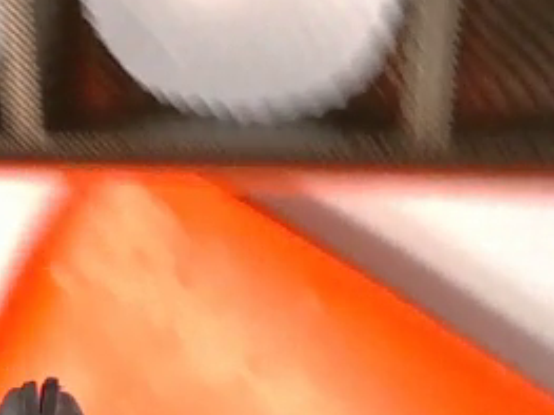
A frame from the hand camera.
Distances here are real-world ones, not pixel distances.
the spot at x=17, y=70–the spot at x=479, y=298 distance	14.6 centimetres
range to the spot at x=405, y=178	24.6 centimetres
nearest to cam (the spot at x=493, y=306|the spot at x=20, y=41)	the spot at x=20, y=41
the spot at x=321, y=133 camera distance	25.9 centimetres
